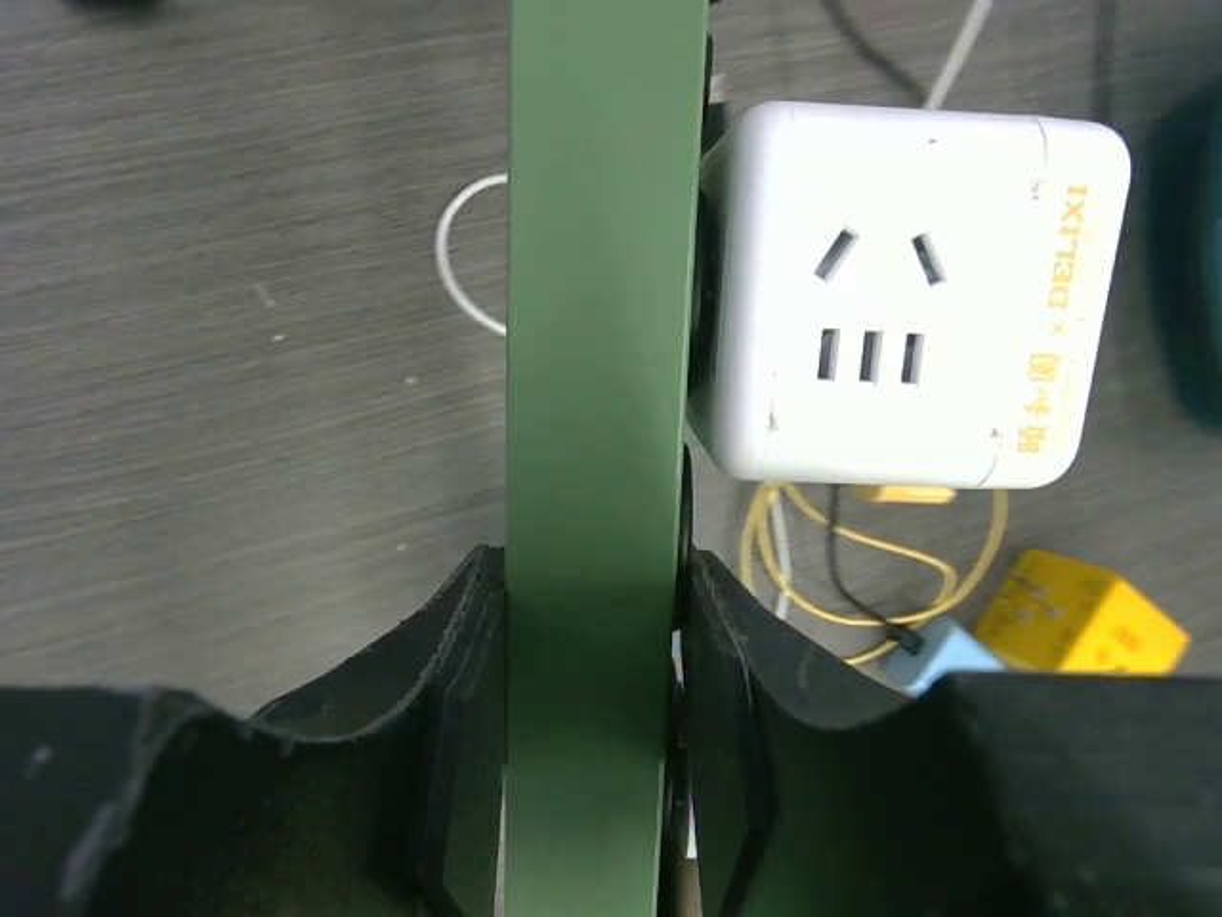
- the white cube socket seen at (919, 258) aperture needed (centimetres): 5.6
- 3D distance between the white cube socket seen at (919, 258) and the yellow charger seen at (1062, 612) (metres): 0.334
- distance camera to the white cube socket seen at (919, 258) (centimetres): 10.6
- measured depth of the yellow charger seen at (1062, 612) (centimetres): 36.9
